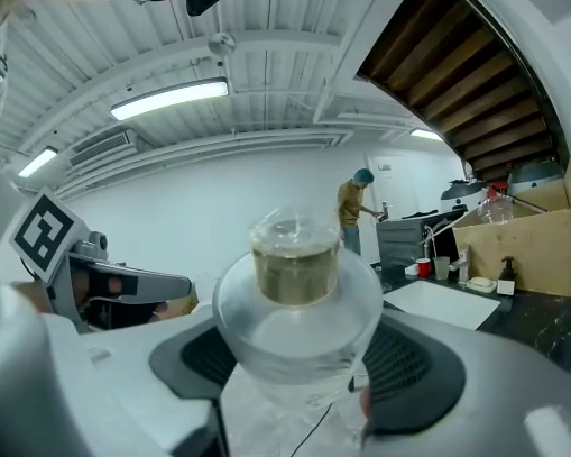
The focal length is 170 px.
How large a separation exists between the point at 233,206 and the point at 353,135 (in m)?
2.541

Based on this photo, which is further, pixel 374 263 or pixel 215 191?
pixel 374 263

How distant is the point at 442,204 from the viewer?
1365 millimetres

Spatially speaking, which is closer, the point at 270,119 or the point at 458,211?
the point at 458,211

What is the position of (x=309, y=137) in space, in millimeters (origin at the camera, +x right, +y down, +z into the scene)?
(342, -1383, 2354)

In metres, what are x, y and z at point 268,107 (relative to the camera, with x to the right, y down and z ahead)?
(-0.260, -1.673, 2.037)

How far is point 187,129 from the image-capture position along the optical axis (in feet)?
7.025

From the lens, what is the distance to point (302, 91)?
5.083ft

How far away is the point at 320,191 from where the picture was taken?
2.696m

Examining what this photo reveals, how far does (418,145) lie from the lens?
9.834 ft

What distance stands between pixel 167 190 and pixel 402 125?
4.046 m

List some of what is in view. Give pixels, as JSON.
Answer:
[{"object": "yellowish cap", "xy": [296, 265]}]

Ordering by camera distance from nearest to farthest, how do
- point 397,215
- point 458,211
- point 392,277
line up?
point 392,277
point 458,211
point 397,215

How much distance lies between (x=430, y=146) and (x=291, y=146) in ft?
11.746

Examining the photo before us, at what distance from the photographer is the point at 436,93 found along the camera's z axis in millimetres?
1091

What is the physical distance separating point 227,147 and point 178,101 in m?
1.150

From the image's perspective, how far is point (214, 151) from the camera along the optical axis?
240.0 centimetres

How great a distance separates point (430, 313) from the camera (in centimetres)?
44.3
